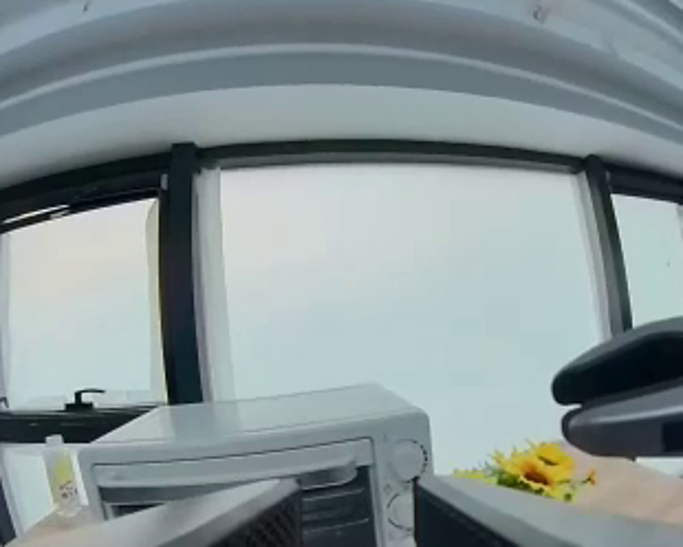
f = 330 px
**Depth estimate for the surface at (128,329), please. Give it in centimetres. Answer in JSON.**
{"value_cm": 105.7}

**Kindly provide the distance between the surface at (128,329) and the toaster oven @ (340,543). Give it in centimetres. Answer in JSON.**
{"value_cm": 105.5}

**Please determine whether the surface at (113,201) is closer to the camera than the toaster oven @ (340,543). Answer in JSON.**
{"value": false}

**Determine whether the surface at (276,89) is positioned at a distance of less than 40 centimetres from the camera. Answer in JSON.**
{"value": false}

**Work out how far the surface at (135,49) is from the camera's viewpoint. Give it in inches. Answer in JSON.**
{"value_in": 33.1}

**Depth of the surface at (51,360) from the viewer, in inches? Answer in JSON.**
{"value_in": 39.3}

